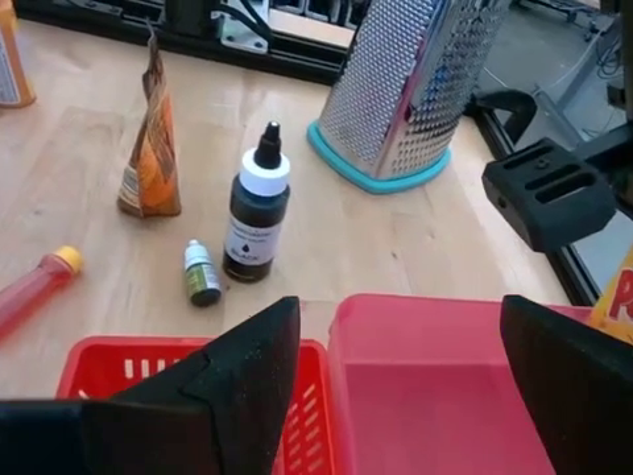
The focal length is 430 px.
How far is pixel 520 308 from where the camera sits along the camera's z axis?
0.302 feet

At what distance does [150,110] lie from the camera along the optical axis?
260 mm

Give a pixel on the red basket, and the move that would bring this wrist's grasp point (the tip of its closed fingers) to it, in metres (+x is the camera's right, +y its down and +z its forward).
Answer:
(132, 370), offset (-0.107, 0.043, 0.101)

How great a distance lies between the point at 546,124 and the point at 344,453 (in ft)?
10.101

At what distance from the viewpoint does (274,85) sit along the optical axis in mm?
490

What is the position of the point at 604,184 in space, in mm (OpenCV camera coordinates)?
(109, -20, 151)

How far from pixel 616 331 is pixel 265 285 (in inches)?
8.73

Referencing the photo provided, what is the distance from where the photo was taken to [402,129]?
0.369m

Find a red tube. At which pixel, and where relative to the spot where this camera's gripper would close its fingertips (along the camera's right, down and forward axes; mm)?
(13, 297), offset (-185, 13, 139)

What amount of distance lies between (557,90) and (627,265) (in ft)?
10.865

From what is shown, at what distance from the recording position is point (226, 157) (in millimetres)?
387

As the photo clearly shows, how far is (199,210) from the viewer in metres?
0.339

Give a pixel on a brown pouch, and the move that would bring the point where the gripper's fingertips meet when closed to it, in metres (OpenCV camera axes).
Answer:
(150, 145), offset (-0.123, -0.076, 0.168)

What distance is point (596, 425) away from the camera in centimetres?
6.5

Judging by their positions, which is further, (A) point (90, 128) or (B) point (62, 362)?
(A) point (90, 128)

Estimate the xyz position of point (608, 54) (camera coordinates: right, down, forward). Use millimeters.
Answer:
(1813, -1137, 2468)

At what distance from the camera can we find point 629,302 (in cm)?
21.7

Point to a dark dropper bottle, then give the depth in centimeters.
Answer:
(255, 210), 25.4 centimeters

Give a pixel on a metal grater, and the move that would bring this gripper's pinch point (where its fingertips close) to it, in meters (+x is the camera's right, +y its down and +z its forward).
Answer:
(410, 91), offset (0.057, -0.140, 0.239)

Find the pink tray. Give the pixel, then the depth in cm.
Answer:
(435,383), 28.2 cm

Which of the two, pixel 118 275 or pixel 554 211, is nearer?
pixel 554 211

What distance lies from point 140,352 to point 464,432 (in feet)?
0.654

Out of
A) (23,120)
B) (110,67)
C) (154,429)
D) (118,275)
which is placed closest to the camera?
(154,429)
